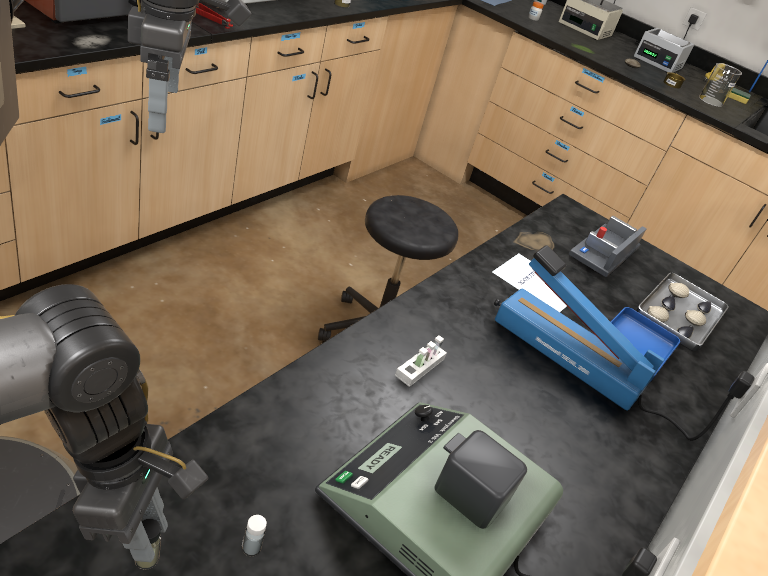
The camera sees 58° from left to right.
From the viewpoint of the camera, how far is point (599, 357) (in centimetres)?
137.7

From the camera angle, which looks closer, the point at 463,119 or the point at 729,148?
the point at 729,148

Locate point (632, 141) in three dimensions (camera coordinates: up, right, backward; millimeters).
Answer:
(663, 1125, -3157)

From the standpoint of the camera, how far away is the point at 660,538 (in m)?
1.078

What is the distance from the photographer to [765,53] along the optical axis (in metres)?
3.255

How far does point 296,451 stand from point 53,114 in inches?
57.85

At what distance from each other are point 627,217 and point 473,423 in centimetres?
245.5

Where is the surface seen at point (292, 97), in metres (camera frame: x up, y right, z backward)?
(0.776, -0.373, -2.840)

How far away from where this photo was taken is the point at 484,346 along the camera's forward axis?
1.413 meters

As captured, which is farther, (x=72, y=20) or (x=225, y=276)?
(x=225, y=276)

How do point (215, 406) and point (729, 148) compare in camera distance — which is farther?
point (729, 148)

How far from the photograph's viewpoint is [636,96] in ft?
10.083

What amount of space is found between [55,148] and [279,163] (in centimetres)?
106.2

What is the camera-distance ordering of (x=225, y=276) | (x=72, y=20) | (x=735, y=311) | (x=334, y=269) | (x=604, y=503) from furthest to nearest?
(x=334, y=269)
(x=225, y=276)
(x=72, y=20)
(x=735, y=311)
(x=604, y=503)

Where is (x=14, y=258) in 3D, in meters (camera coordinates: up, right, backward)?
(0.094, -1.176, -2.220)

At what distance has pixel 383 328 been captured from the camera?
1382 mm

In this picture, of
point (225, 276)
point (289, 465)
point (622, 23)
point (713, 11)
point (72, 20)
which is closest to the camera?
point (289, 465)

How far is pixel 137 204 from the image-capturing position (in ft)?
8.213

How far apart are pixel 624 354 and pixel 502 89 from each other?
2.402 meters

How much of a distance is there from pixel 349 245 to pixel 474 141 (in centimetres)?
101.7

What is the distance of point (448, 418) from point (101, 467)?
629 millimetres

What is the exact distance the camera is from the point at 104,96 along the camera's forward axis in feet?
7.037

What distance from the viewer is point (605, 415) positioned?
1.341 metres
